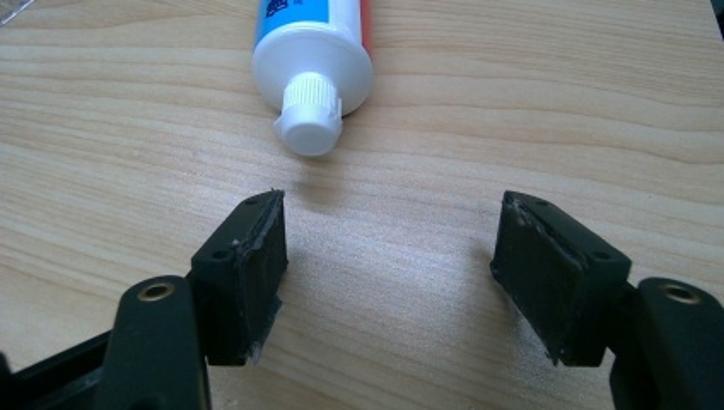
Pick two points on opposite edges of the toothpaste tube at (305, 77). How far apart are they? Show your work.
Actual size: about 3.7 cm
Opposite edges: (253, 77), (373, 77)
Apparent size = 373 - 253 = 120 px
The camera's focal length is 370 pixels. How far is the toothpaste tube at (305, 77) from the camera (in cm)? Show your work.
Distance = focal length * actual size / apparent size = 370 * 3.7 / 120 = 11.4 cm
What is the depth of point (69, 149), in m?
0.13
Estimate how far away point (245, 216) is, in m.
0.08
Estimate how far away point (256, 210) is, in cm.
8.3
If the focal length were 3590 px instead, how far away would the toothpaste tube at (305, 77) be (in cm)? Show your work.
Distance = focal length * actual size / apparent size = 3590 * 3.7 / 120 = 110.7 cm
